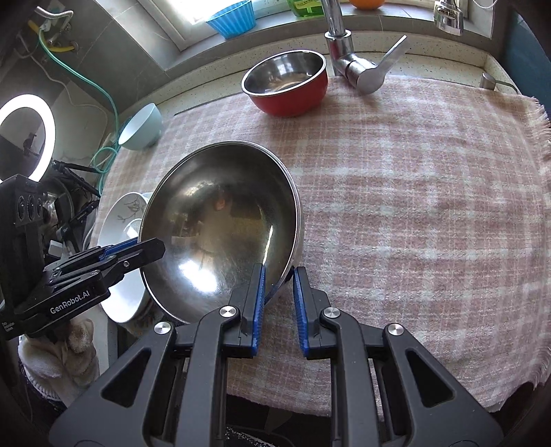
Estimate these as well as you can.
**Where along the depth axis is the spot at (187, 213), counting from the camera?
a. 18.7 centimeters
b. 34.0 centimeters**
a.

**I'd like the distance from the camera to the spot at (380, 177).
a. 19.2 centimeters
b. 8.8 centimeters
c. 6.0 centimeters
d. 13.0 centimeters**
a.

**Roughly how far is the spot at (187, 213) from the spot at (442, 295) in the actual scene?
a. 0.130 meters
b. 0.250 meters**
b.

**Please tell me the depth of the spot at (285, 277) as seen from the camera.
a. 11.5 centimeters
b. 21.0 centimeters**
a.

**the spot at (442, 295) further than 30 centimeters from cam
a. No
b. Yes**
a.

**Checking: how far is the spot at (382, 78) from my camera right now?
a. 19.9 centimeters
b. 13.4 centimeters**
a.

